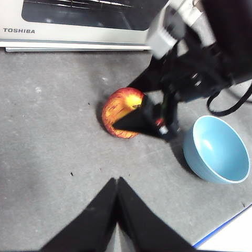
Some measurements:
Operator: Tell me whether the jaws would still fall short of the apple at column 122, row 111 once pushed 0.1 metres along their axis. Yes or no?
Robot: yes
